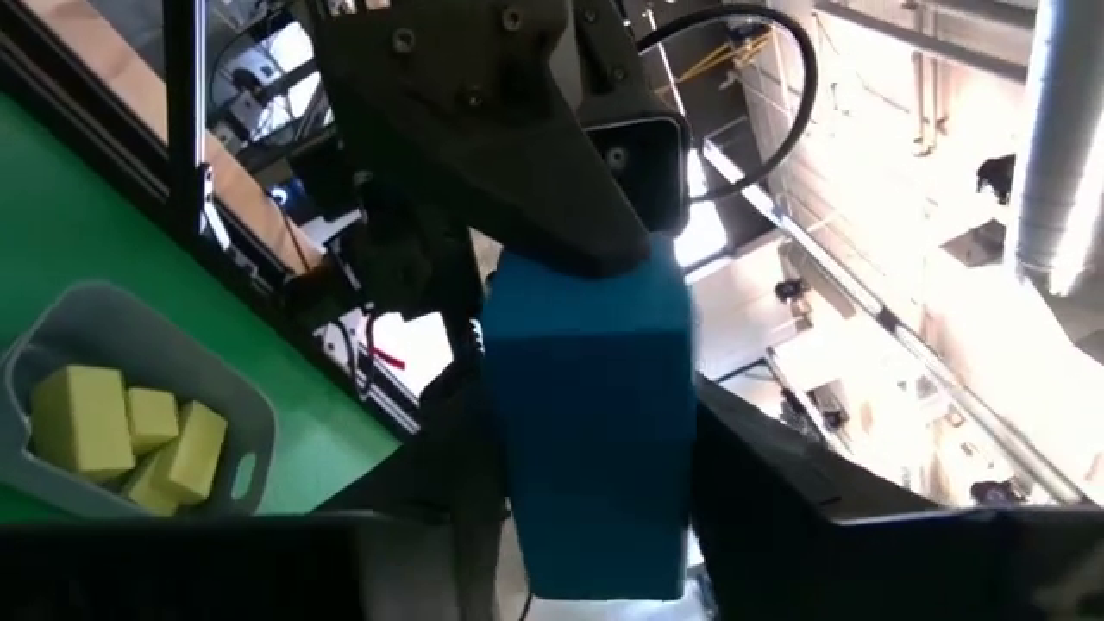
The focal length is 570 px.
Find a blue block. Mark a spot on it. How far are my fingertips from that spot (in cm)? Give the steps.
Where the fingertips would meet: pixel (604, 404), depth: about 10.9 cm
Blue block: pixel (589, 338), depth: about 7.7 cm
Ahead = object depth - fingertip depth = 7.7 - 10.9 = -3.2 cm
Right of the fingertips: about -0.5 cm
Down from the fingertips: about -1.4 cm
Distance = sqrt(ahead^2 + right^2 + down^2) = sqrt((-3.2)^2 + (-0.5)^2 + (-1.4)^2) = 3.5 cm
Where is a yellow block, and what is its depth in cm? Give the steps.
Pixel: (78, 402)
Edges: (71, 366), (87, 477)
Size in the image = sqrt((87 - 71)^2 + (477 - 366)^2) = 112 px
Actual size: about 6.1 cm
Depth = focal length * actual size / size in the image = 570 * 6.1 / 112 = 31.0 cm
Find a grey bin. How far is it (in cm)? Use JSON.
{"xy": [97, 330], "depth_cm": 32.4}
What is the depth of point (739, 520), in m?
0.076
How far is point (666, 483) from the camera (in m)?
0.089
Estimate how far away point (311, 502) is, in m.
0.474
